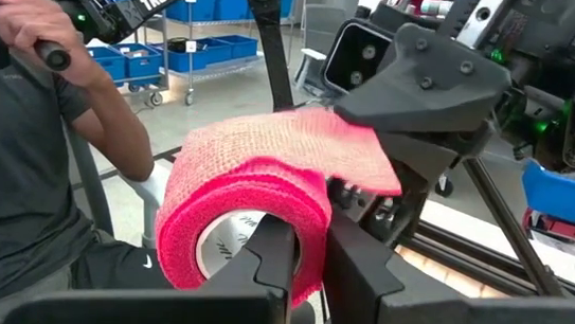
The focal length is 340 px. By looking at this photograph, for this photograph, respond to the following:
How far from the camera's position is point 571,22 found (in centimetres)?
16.2

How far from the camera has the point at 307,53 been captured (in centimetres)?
270.8

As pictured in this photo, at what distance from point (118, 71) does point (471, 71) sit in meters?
3.257

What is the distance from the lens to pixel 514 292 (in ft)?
1.703

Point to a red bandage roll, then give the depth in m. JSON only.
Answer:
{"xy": [243, 208], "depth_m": 0.091}

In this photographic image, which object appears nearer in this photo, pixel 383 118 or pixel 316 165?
pixel 316 165

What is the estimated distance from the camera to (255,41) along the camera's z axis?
429.0 cm

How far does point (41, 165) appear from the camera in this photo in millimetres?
522

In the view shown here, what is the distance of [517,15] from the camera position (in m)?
0.164

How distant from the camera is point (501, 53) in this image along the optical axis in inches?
6.88

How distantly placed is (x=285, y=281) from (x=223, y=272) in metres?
0.011

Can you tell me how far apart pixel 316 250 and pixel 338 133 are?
0.047 metres

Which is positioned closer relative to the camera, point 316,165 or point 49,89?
point 316,165

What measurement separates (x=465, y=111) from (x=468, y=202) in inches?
92.56

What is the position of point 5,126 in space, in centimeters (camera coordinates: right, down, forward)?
(-40.3, -5.1, 47.1)

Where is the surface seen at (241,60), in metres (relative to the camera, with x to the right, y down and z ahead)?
(-0.556, -1.228, 4.141)

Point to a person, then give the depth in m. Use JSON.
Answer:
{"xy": [9, 128], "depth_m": 0.474}

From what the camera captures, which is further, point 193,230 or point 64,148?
point 64,148

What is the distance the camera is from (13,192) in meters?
0.494
